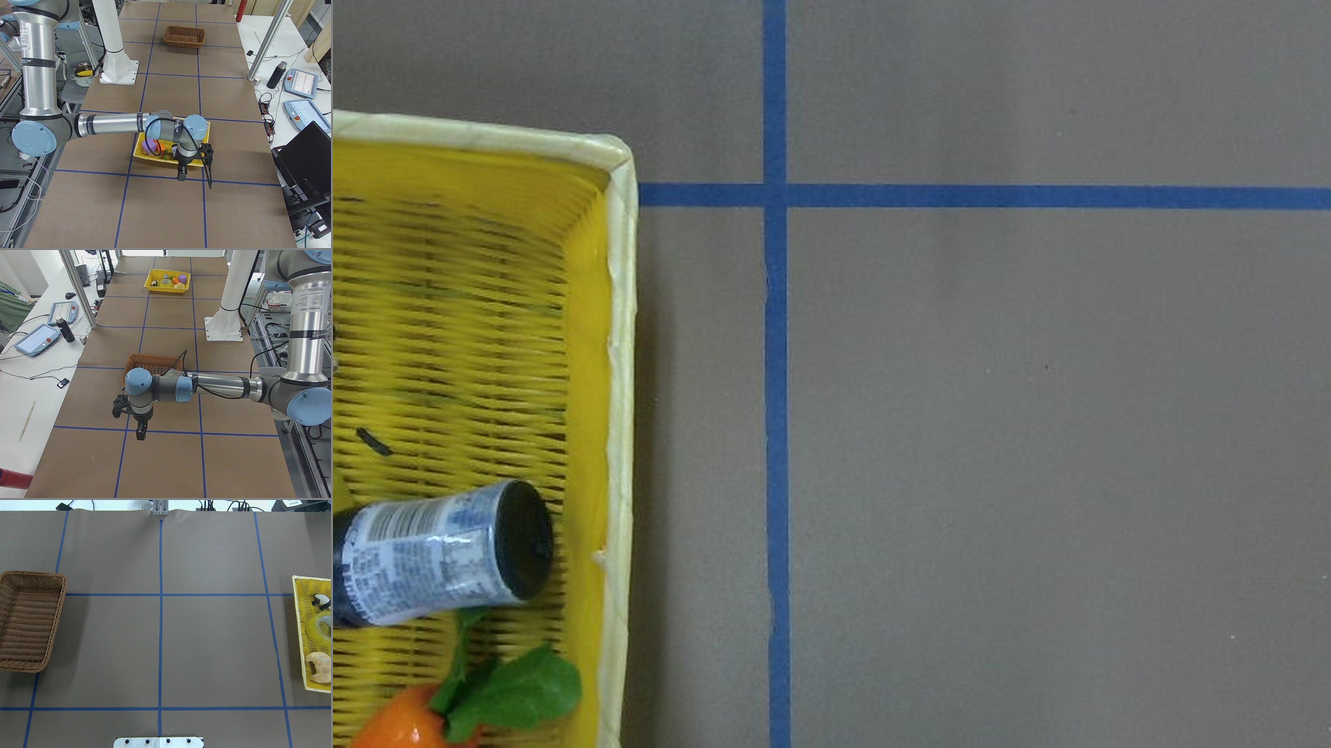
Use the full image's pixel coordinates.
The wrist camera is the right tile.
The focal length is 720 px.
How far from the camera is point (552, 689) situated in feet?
0.960

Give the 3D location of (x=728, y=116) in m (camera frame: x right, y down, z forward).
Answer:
(-0.045, -0.111, 0.313)

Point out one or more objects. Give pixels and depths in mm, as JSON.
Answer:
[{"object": "bottle", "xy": [445, 553], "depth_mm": 267}]

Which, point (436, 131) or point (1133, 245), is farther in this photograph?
point (1133, 245)

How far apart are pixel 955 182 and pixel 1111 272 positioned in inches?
3.35

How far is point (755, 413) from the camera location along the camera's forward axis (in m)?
0.326

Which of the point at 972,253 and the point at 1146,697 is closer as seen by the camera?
the point at 972,253

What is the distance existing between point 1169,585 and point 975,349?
152 mm

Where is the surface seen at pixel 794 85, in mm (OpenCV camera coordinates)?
(-17, -124, 314)

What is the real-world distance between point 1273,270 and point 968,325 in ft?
0.487

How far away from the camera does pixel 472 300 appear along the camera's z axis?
30.3 centimetres

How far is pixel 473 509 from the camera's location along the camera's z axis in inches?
10.70

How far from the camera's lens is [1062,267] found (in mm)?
331

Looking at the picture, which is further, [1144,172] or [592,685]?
[1144,172]

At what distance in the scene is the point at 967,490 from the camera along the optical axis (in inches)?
13.31

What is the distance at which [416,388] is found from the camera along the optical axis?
30.7 cm

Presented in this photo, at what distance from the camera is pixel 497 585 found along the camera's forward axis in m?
0.267

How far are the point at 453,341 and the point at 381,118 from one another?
10.2 centimetres
